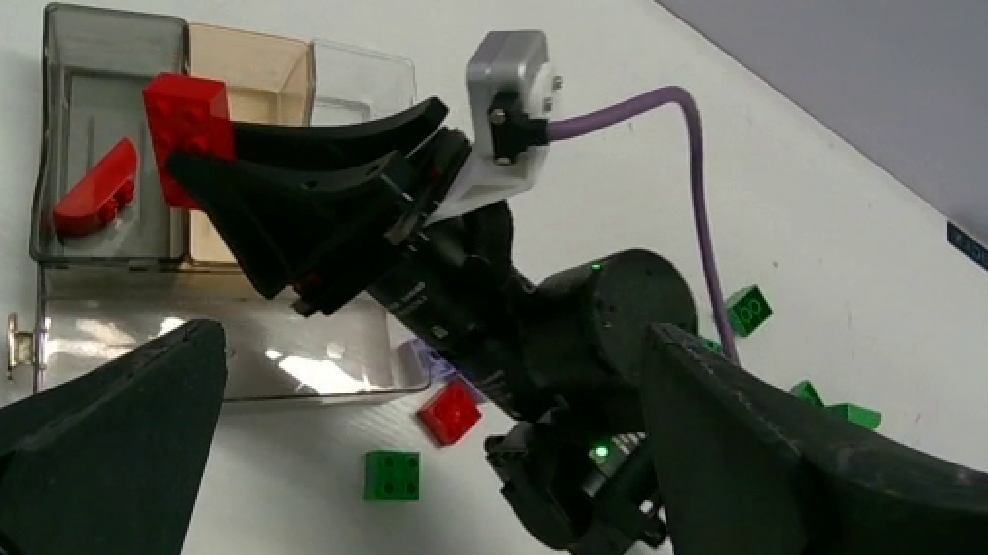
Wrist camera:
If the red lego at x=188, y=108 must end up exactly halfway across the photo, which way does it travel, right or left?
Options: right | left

right

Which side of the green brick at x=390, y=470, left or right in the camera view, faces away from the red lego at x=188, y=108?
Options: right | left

right

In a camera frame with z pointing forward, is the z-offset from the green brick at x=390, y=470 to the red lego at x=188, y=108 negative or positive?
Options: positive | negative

negative

